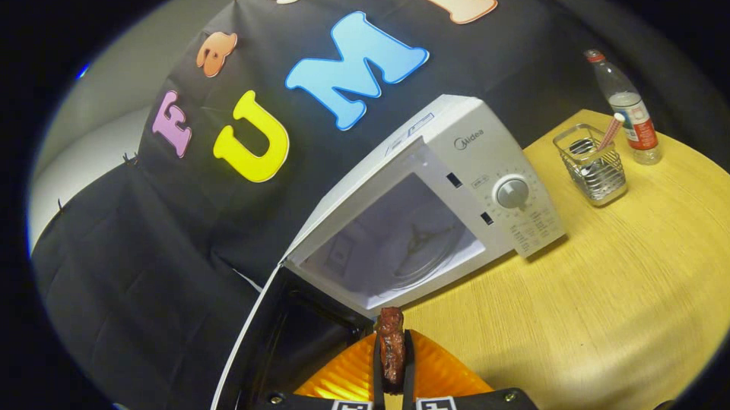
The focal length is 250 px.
Give the depth of the white microwave at [477, 151] relative to the camera.
Options: 46.4 centimetres | 21.9 centimetres | 206.9 centimetres | 97.9 centimetres
Answer: 21.9 centimetres
Measure the orange plate at [443, 375] to the white microwave at [477, 151], straight line.
Options: 36.4 centimetres | 21.6 centimetres
Answer: 21.6 centimetres
What depth does the camera see the orange plate at [443, 375] at?
Options: 13.6 centimetres | 4.2 centimetres | 7.6 centimetres
Answer: 7.6 centimetres
